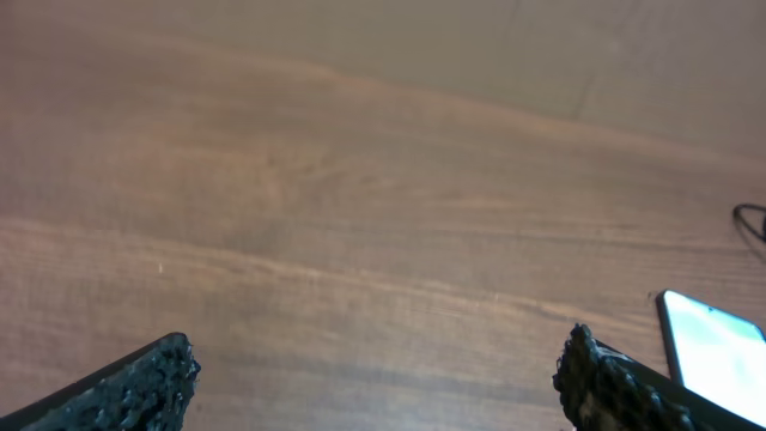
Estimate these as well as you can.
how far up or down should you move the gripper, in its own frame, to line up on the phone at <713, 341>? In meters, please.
down by 0.13 m
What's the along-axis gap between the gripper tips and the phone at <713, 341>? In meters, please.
0.14 m
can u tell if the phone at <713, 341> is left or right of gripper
right
